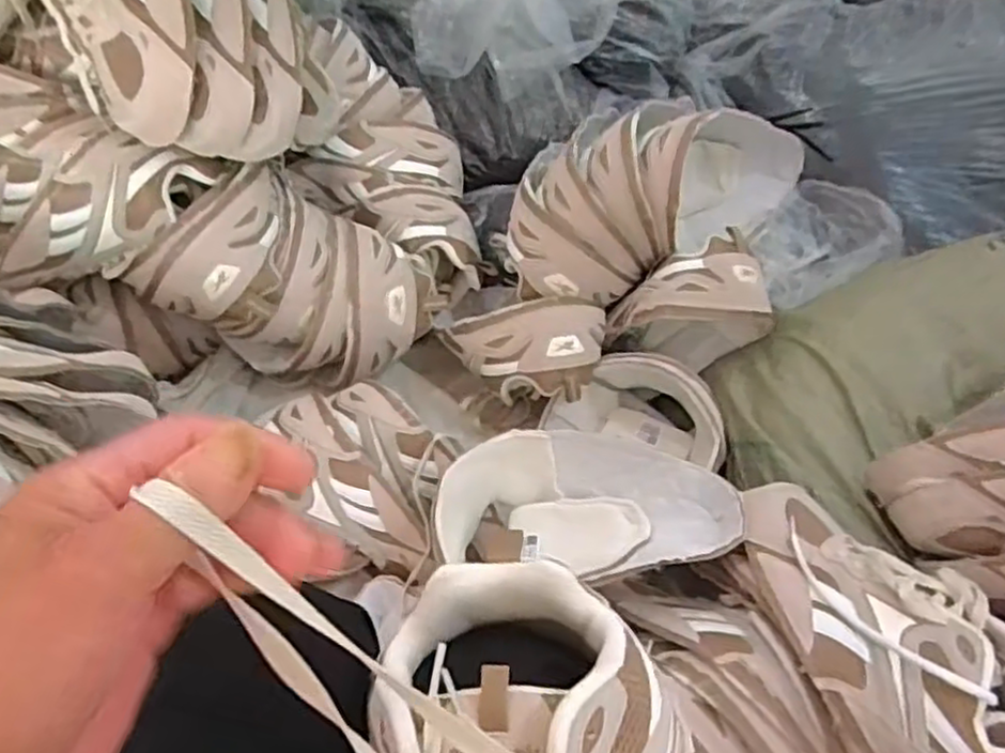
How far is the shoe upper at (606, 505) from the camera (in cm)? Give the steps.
Edge pixels: (438, 487), (743, 529)
True span ≈ 25.8 cm
Apparent span = sqrt((743 - 438)^2 + (529 - 487)^2) = 308 px
Focal length ≈ 760 px
Distance from the camera = focal length * true span / apparent span = 760 * 25.8 / 308 = 63.7 cm
